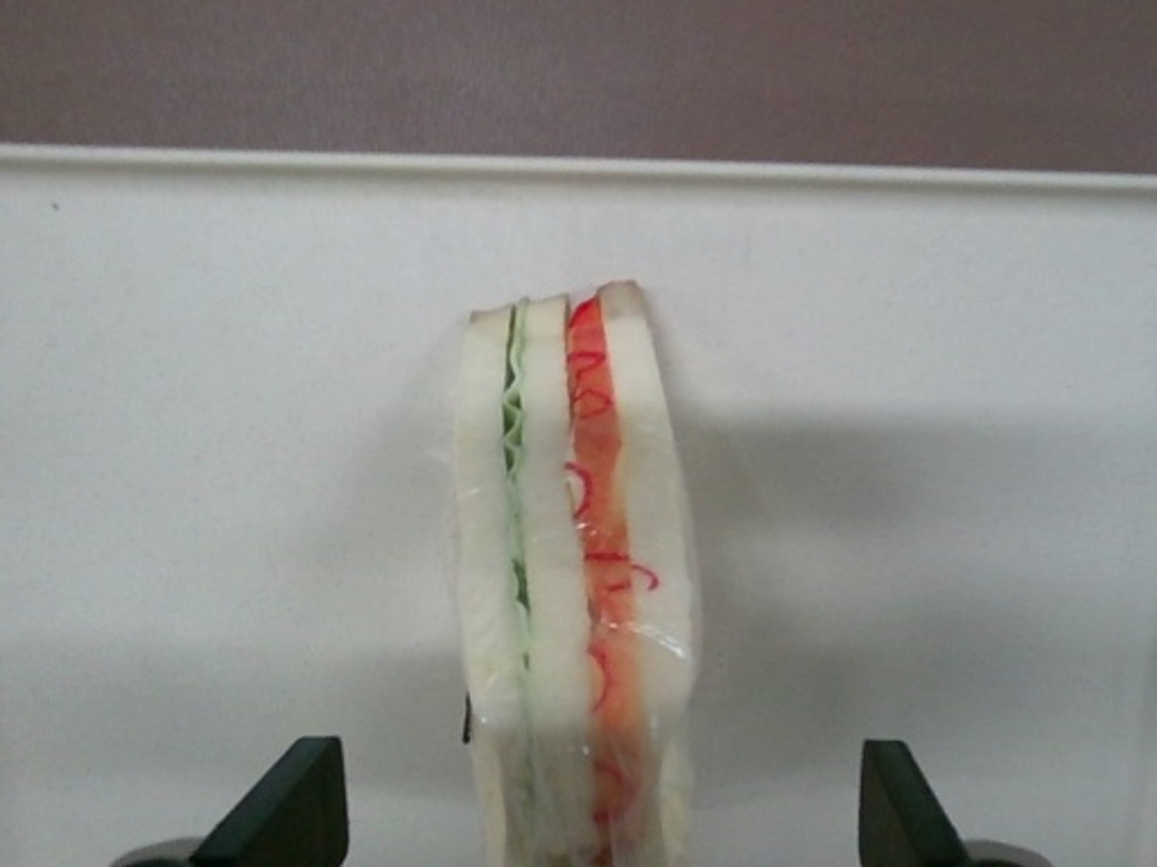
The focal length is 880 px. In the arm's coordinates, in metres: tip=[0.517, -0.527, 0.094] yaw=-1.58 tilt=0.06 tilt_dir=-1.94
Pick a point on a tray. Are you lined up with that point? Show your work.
Tray: at (963, 486)
Where the gripper would land: (610, 746)
Offset right in the picture ≈ 0.102 m
Offset up in the picture ≈ 0.030 m
Picture right, in the arm's axes = (cos(yaw), sin(yaw)) = (cos(-1.58), sin(-1.58)) = (-0.009, -1.000)
Picture up, in the arm's axes = (-sin(yaw), cos(yaw)) = (1.000, -0.009)
Move = offset right × picture right + offset up × picture up = 0.102 × (-0.009, -1.000) + 0.030 × (1.000, -0.009) = (0.029, -0.102) m
Goal = tip + move = (0.517, -0.527) + (0.029, -0.102) = (0.546, -0.629) m
Distance to move = √(0.029² + (-0.102)²) = 0.106 m
Lined up (within 0.02 m)? 0.106 ≥ 0.02, so no
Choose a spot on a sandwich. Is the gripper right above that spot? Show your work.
Sandwich: at (575, 622)
Where the gripper would land: (610, 746)
Offset right in the picture ≈ -0.007 m
Offset up in the picture ≈ 0.019 m
Picture right, in the arm's axes = (cos(yaw), sin(yaw)) = (cos(-1.58), sin(-1.58)) = (-0.009, -1.000)
Picture up, in the arm's axes = (-sin(yaw), cos(yaw)) = (1.000, -0.009)
Move = offset right × picture right + offset up × picture up = -0.007 × (-0.009, -1.000) + 0.019 × (1.000, -0.009) = (0.019, 0.007) m
Goal = tip + move = (0.517, -0.527) + (0.019, 0.007) = (0.536, -0.520) m
Distance to move = √(0.019² + 0.007²) = 0.02025 m
Lined up (within 0.02 m)? 0.02025 ≥ 0.02, so no
